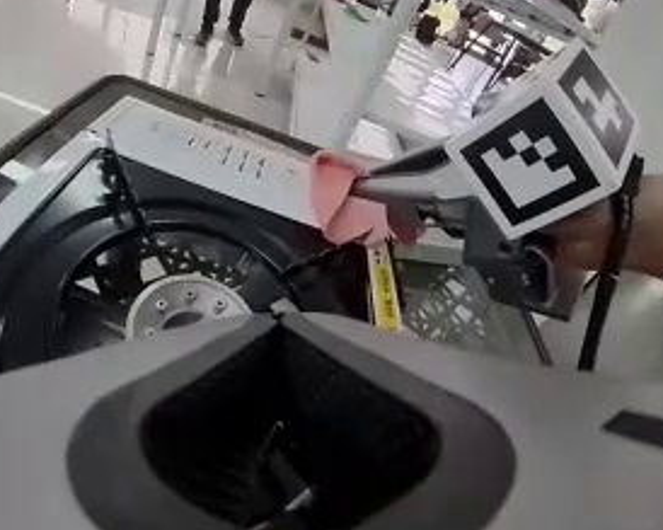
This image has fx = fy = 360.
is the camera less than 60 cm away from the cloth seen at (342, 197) Yep
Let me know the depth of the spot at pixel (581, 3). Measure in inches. 28.0
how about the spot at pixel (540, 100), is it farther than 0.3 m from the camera Nope
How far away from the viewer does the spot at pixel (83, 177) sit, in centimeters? 19.8
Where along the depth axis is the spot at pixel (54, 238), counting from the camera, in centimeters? 16.9
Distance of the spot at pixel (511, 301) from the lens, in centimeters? 26.7
